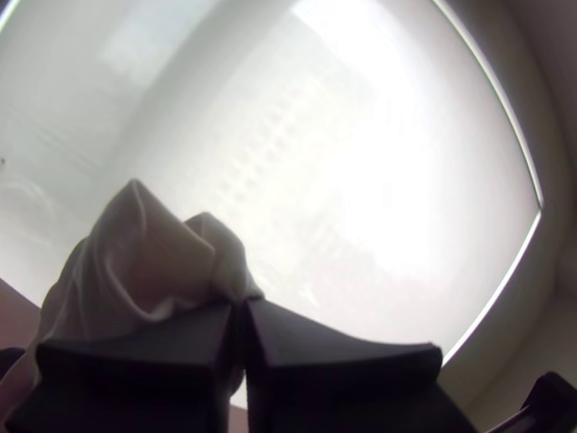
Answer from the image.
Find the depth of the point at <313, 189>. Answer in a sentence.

The distance from the camera to the point at <313, 189> is 25.6 inches.

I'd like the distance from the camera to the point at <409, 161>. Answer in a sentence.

From the viewpoint of this photo, the point at <409, 161> is 27.8 inches away.

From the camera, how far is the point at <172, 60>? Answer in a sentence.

The range from the camera to the point at <172, 60> is 19.3 inches.

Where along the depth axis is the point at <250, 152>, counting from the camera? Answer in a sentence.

The image puts the point at <250, 152> at a depth of 23.1 inches.

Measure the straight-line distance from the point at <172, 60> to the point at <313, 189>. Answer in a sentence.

The distance of the point at <172, 60> from the point at <313, 189> is about 16.2 inches.

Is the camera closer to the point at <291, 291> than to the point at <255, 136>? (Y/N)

N.

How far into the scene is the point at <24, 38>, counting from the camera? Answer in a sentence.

Measured from the camera, the point at <24, 38> is 13.8 inches away.

